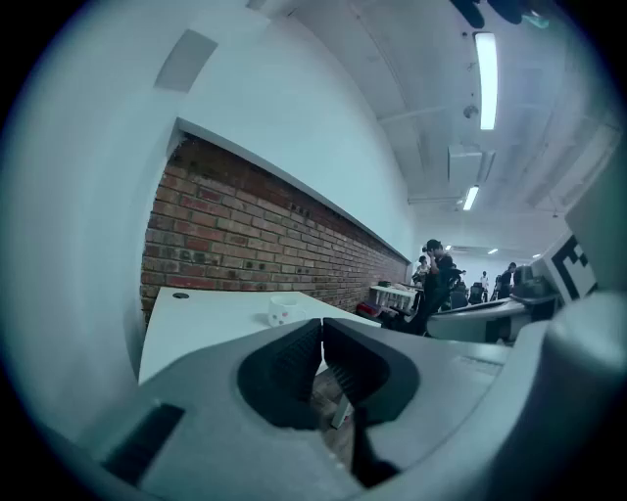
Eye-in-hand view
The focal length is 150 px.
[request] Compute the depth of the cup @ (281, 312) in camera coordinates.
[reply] About 44.4 centimetres
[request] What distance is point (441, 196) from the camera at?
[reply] About 289.9 centimetres
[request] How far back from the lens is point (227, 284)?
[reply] About 67.7 centimetres
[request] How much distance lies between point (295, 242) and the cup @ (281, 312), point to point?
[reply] About 59.6 centimetres
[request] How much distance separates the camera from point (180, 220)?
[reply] About 50.1 centimetres
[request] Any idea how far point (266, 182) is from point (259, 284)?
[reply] About 59.2 centimetres
